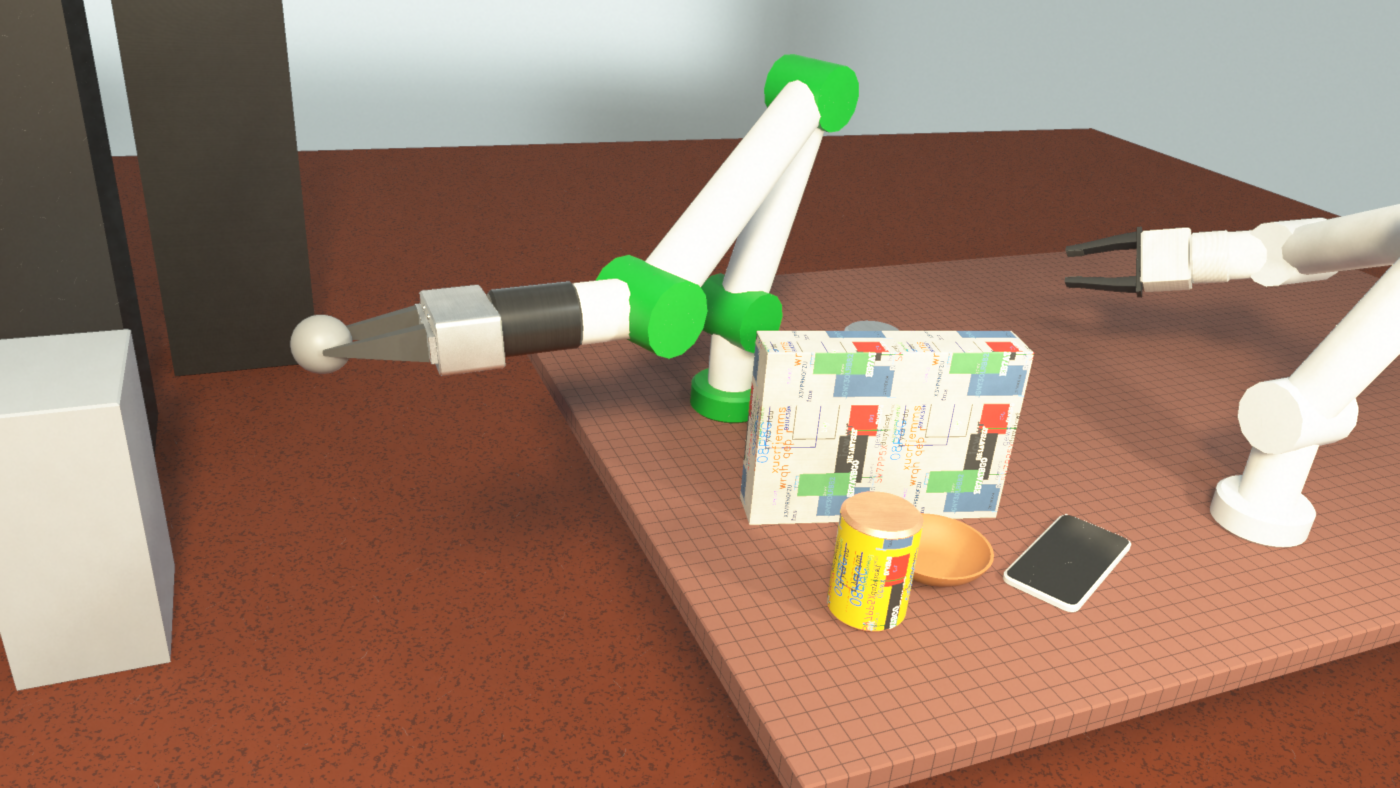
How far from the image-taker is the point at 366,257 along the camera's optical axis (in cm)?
387.2

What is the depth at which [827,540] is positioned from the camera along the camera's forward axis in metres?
1.104

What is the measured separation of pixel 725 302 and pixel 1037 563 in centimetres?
45.9

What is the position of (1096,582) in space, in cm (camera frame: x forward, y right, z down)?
(105.6, 39.2, 18.7)

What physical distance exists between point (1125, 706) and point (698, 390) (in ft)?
1.989

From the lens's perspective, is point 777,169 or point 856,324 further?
point 856,324

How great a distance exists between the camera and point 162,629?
1.918m

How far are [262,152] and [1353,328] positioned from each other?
2548 mm

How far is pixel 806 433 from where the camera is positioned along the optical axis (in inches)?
42.43

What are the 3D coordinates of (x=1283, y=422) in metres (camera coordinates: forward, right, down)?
(1.098, 0.600, 0.029)

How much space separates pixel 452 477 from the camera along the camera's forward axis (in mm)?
2587

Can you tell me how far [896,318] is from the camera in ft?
5.451

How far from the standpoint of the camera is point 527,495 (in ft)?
8.329

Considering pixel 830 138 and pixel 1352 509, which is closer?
pixel 1352 509

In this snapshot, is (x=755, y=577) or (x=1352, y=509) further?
(x=1352, y=509)

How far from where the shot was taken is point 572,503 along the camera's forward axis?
2521 millimetres

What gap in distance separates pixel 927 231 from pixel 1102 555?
3.668m
